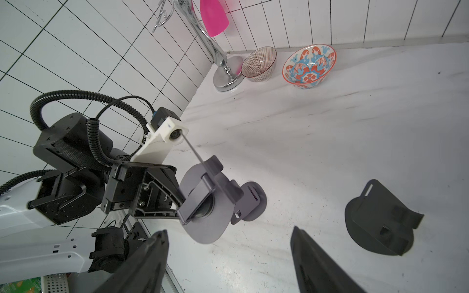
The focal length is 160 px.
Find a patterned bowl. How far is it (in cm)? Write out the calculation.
Pixel: (258, 66)
Edges: (252, 81), (265, 46)
Size in pixels = sqrt((265 - 252)**2 + (81 - 46)**2) = 37 px
Real size ~ 12.4 cm
Depth = focal length * real size / size in pixels = 160 * 12.4 / 37 = 53.6 cm
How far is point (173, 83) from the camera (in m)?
0.740
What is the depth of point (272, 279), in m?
0.312
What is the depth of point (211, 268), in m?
0.376
